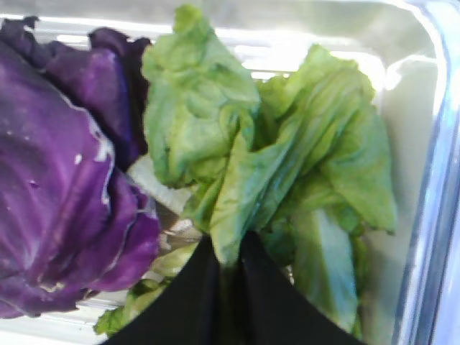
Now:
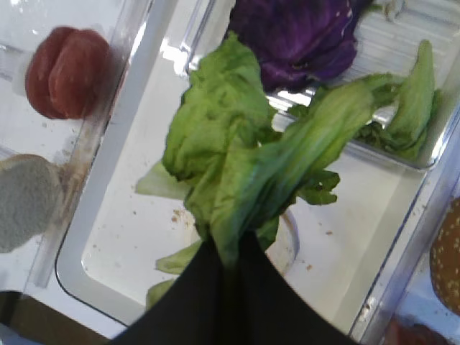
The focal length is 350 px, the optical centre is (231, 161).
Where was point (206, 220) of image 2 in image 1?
moved
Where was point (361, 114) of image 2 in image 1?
moved
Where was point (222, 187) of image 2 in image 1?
moved
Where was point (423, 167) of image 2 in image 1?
out of view
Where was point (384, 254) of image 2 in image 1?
out of view
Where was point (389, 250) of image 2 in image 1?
out of view
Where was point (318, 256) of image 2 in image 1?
out of view
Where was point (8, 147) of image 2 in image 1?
out of view
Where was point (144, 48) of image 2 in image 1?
out of view
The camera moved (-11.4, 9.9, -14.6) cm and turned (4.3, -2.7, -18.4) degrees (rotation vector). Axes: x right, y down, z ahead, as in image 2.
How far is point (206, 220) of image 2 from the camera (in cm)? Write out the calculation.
In image 1: it moved, so can't triangulate
Depth: about 10.8 cm
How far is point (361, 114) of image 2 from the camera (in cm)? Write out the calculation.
In image 1: it moved, so can't triangulate
Depth: about 11.1 cm
